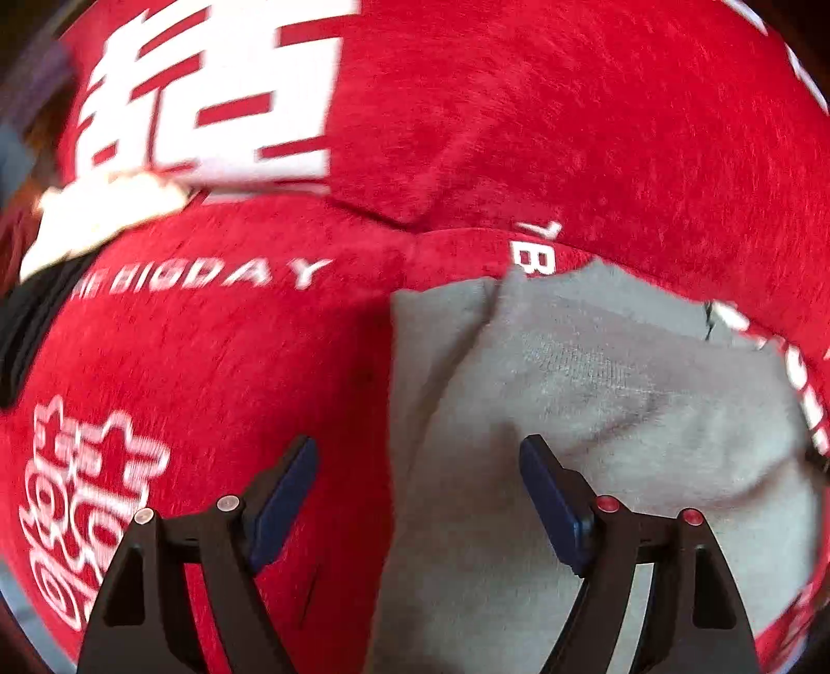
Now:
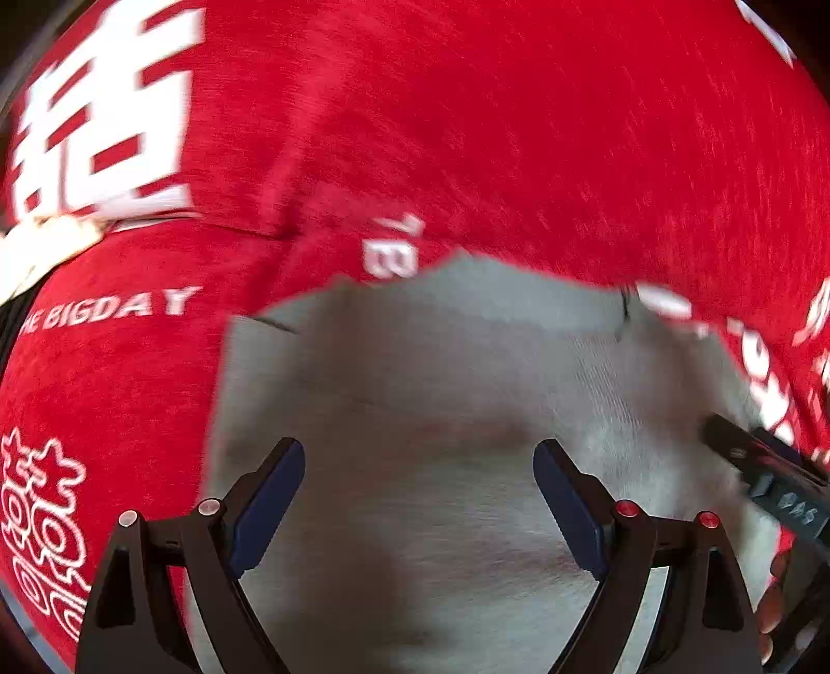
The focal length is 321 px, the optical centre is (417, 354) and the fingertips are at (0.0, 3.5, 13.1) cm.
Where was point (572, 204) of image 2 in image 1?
[686, 226]
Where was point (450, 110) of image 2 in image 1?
[607, 133]
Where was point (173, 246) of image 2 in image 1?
[289, 220]
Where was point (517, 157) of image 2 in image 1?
[654, 182]
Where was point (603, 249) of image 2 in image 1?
[697, 267]
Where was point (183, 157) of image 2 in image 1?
[329, 124]
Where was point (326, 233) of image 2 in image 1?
[470, 226]
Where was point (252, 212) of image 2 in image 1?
[399, 195]
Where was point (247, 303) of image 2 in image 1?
[384, 284]
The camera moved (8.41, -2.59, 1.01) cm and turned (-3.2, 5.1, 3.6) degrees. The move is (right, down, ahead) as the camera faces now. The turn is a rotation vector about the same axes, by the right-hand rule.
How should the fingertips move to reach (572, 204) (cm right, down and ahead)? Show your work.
Match in image 1: (686, 226)
Lens distortion: too large to triangulate
Depth ≈ 16.7 cm
Right of the camera ≈ 9.7 cm
Down from the camera ≈ -9.4 cm
Offset = (right, down, depth) − fingertips = (9.7, -9.4, 16.7) − (0.0, 3.5, 13.1) = (9.7, -12.9, 3.6) cm
Between the fingers? no
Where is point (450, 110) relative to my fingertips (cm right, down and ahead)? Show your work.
Match in image 1: (607, 133)
Lens distortion: too large to triangulate
Depth ≈ 13.5 cm
Right of the camera ≈ 1.8 cm
Down from the camera ≈ -13.1 cm
Offset = (right, down, depth) − fingertips = (1.8, -13.1, 13.5) − (0.0, 3.5, 13.1) = (1.8, -16.6, 0.4) cm
Between the fingers? no
